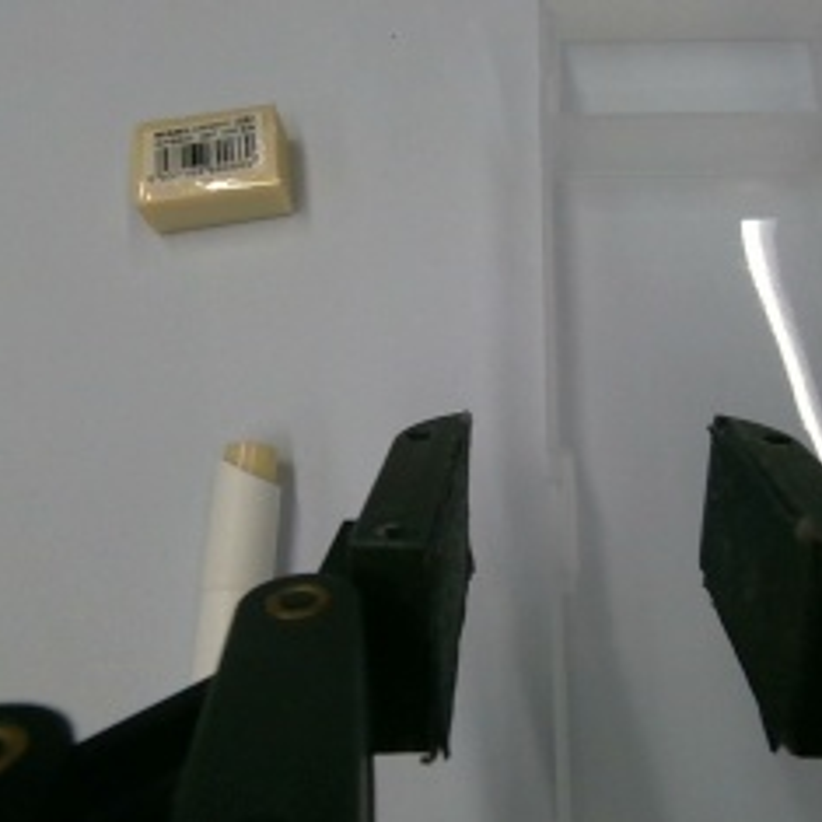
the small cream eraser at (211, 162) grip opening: 0.9 inches
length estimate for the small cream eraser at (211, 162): 1.3 inches
